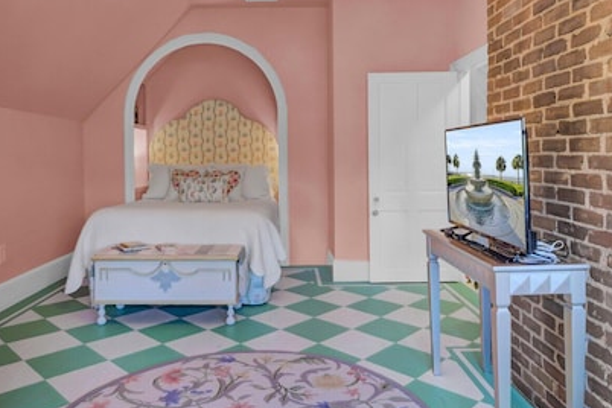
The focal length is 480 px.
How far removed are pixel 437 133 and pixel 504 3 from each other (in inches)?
75.0

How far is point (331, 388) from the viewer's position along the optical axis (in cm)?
264

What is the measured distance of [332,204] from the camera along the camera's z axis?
487 cm

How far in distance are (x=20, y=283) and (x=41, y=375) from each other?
1.61 meters

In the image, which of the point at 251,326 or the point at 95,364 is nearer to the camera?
the point at 95,364

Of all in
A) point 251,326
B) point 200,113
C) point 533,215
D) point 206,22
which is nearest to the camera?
point 533,215

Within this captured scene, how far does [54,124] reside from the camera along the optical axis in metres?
4.54

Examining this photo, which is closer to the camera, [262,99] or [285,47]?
[285,47]

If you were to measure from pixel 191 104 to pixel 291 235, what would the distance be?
7.81ft

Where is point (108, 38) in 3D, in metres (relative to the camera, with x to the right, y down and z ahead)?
(-1.76, -1.47, 4.18)

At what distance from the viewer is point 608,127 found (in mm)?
1813

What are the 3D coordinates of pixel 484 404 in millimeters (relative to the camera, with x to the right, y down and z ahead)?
(882, 981, 2497)

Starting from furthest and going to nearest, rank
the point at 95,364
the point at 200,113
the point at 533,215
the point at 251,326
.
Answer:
the point at 200,113
the point at 251,326
the point at 95,364
the point at 533,215

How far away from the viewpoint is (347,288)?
177 inches

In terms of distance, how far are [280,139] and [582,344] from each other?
369 centimetres

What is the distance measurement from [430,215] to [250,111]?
2.87 metres

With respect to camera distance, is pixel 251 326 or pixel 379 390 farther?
pixel 251 326

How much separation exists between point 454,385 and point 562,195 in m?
1.18

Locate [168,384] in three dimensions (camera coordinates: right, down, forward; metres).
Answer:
(-0.74, 0.96, 2.68)

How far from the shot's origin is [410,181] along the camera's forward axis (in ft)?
14.8

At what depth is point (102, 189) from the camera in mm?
5241

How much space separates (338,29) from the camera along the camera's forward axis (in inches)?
182

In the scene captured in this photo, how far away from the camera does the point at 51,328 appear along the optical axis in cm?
350
